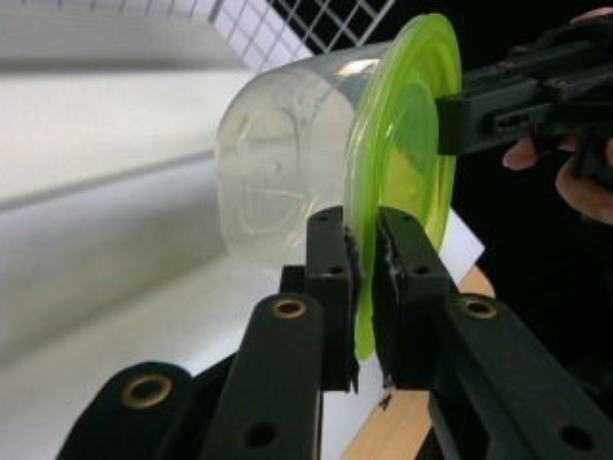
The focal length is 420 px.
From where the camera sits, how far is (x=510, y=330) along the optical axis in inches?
2.57

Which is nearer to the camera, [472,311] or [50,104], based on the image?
[472,311]

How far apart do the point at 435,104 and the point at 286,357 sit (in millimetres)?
129

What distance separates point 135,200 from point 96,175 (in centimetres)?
2.8

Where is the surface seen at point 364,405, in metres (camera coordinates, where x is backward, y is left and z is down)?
(-0.290, -0.041, 0.123)

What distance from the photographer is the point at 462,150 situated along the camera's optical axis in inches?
6.38

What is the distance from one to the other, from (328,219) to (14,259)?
0.641 ft

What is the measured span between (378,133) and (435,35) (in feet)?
0.176

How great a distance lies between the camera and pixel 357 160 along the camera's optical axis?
99 mm

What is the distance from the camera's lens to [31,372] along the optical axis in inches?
7.75

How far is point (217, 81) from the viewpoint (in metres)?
0.389

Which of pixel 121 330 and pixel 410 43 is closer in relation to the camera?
pixel 410 43

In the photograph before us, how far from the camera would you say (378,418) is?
293 mm

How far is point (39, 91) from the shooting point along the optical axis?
273 mm

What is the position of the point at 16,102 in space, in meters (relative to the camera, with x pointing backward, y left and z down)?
(-0.259, 0.177, -0.078)

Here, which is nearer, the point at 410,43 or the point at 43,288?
the point at 410,43

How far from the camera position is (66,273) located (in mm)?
230

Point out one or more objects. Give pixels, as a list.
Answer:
- clear plastic tub [284,161]
